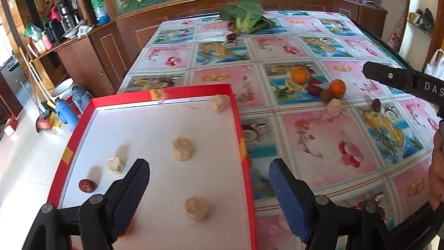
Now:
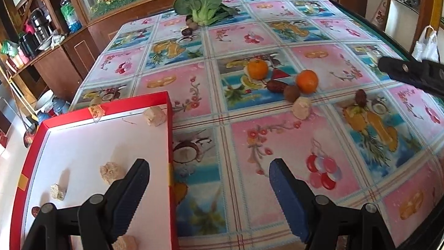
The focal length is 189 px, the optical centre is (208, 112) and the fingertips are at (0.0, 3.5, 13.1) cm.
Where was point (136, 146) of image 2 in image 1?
[202, 126]
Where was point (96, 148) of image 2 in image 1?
[158, 126]
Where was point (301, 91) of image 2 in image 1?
[334, 95]
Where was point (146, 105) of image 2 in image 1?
[208, 94]
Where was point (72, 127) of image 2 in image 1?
[127, 107]
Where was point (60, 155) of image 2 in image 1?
[114, 132]
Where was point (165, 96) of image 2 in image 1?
[227, 88]
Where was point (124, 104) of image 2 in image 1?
[187, 91]
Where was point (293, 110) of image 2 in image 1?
[328, 109]
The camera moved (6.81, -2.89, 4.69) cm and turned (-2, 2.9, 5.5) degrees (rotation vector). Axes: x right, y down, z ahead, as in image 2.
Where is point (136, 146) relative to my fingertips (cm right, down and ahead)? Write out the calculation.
Match in image 1: (202, 126)
Lens distortion: too large to triangulate
Depth by eye ≈ 21.9 cm
Right of the camera ≈ -8.9 cm
Down from the camera ≈ 4.1 cm
From the fingertips = (right, down, depth) - fingertips = (-8.9, 4.1, 21.9) - (0.0, 3.5, 13.1) = (-8.9, 0.6, 8.8) cm
Would the fingertips close on that exact spot? no
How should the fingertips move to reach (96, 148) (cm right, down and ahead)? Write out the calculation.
Match in image 1: (158, 126)
Lens distortion: too large to triangulate
Depth by eye ≈ 22.2 cm
Right of the camera ≈ -15.3 cm
Down from the camera ≈ 4.8 cm
From the fingertips = (right, down, depth) - fingertips = (-15.3, 4.8, 22.2) - (0.0, 3.5, 13.1) = (-15.3, 1.3, 9.1) cm
Would the fingertips close on that exact spot? no
